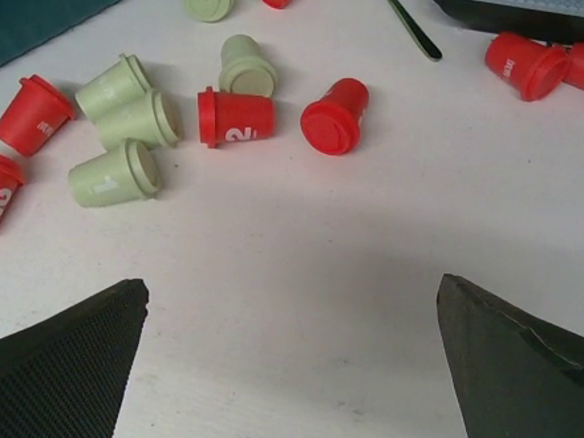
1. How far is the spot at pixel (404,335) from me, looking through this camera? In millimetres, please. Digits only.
264
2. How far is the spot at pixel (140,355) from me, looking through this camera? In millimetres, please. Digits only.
260
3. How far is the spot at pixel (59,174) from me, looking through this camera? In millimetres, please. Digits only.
314
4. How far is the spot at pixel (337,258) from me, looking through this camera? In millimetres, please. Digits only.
285
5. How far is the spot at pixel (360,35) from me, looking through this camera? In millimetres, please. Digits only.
365
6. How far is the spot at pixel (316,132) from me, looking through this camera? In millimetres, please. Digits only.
304
